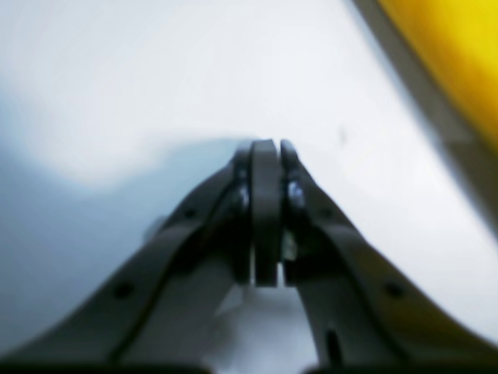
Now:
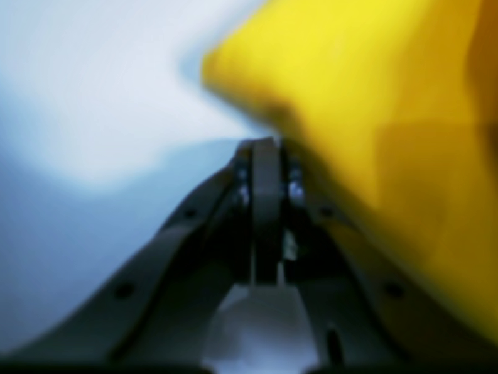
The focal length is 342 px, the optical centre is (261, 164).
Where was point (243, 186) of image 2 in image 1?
on the gripper
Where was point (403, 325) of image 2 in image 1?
on the gripper
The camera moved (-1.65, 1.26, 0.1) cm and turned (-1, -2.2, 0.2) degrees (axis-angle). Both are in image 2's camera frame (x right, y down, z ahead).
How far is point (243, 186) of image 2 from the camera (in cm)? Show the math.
Same point in image 1: it moves with the camera, so can't triangulate
Depth by eye: about 9.4 cm
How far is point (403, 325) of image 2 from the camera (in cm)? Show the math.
Same point in image 1: it moves with the camera, so can't triangulate
Depth by eye: about 5.4 cm
